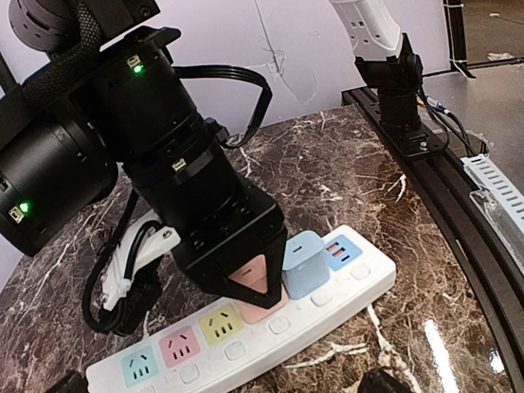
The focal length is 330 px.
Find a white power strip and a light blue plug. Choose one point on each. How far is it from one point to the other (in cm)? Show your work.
White power strip: pixel (156, 381), depth ≈ 24.8 cm
Light blue plug: pixel (306, 272), depth ≈ 24.9 cm
Gap across the image ≈ 15.4 cm
Depth gap = 24.9 - 24.8 = 0.1 cm
Total distance = √(gap across the image² + depth gap²) = √(15.4² + 0.1²) = 15.4 cm
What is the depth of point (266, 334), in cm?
24.9
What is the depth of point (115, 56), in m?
0.136
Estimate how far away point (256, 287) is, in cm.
23.4
